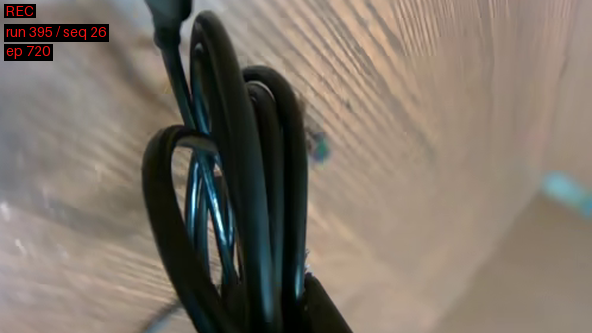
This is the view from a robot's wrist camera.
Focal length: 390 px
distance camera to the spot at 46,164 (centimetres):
15
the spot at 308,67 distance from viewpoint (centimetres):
21
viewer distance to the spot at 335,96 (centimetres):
24
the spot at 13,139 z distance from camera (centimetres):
14
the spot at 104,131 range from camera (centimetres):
16
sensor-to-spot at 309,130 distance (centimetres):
24
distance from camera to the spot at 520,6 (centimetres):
35
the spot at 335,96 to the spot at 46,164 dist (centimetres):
16
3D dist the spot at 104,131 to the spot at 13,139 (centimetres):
3
